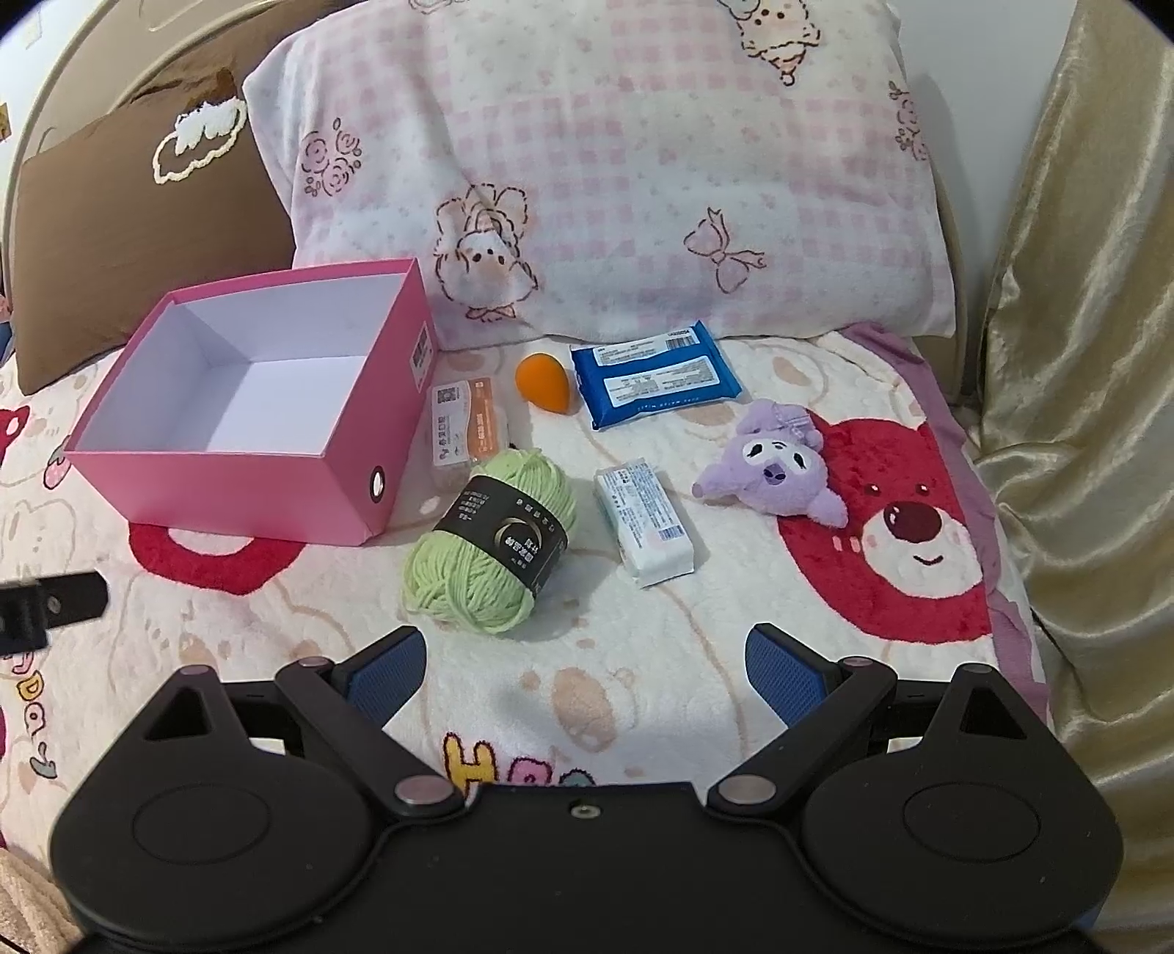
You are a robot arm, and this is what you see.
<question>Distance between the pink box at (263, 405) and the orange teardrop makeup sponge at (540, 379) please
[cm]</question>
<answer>27.7 centimetres</answer>
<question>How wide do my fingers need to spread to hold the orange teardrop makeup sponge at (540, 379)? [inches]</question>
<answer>1.7 inches</answer>
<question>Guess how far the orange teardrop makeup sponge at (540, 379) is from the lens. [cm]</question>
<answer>42.9 centimetres</answer>
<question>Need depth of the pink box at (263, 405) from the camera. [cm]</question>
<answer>45.7 centimetres</answer>
